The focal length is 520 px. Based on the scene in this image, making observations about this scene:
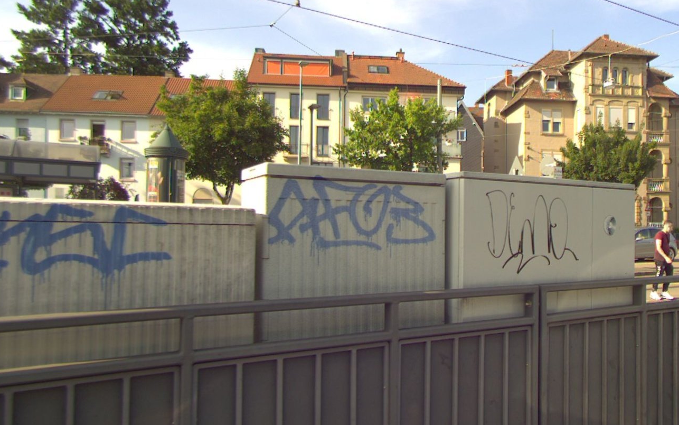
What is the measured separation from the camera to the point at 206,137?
31.5 m

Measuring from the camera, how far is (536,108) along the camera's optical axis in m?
44.1

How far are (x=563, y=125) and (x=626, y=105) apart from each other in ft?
17.5

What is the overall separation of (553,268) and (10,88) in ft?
169

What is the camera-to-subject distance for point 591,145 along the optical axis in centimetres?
3530

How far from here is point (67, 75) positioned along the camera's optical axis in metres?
47.4

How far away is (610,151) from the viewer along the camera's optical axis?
33138 mm

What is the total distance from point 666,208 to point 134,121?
46.2 m

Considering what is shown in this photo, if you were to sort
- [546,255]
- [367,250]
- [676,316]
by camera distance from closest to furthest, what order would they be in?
[367,250]
[546,255]
[676,316]

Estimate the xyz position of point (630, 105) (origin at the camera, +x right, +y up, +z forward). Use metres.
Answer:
(24.88, 8.78, 42.15)

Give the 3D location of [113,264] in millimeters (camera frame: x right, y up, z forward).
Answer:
(-5073, -1140, 12411)

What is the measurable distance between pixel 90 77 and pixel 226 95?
20434mm

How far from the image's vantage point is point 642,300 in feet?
32.4

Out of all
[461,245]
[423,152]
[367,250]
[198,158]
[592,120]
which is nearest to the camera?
[367,250]

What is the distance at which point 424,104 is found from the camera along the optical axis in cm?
3110

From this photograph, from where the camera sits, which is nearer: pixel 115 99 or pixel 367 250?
pixel 367 250

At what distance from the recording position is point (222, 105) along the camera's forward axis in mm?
31741

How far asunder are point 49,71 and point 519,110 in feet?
135

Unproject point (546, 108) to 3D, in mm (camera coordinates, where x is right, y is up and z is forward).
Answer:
(18232, 8803, 44088)

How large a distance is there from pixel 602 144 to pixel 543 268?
3605 cm

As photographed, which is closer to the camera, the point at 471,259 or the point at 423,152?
the point at 471,259

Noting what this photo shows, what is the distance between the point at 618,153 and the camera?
108 ft

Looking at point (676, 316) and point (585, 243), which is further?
point (676, 316)
